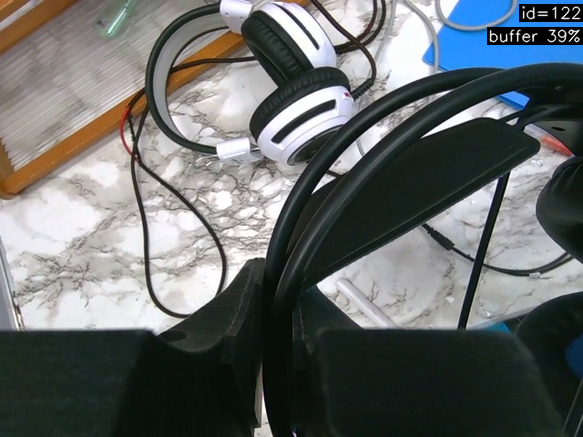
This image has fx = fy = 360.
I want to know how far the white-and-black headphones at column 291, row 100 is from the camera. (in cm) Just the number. 29
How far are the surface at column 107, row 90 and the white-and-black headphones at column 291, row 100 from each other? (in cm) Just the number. 27
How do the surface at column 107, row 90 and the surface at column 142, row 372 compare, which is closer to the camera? surface at column 142, row 372
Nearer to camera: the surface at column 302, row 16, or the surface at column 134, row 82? surface at column 302, row 16
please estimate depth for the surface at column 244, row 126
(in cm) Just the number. 40
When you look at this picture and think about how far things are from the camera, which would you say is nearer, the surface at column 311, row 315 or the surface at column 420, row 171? surface at column 311, row 315
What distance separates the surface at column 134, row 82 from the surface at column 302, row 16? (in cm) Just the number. 23
